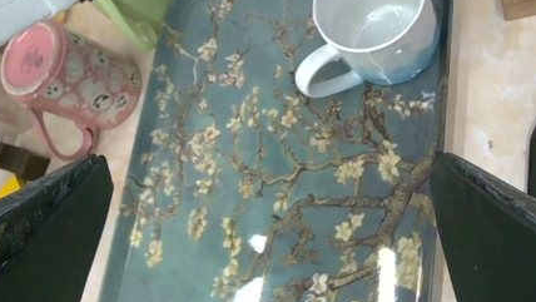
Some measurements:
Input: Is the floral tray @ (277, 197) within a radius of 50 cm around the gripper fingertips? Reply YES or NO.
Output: YES
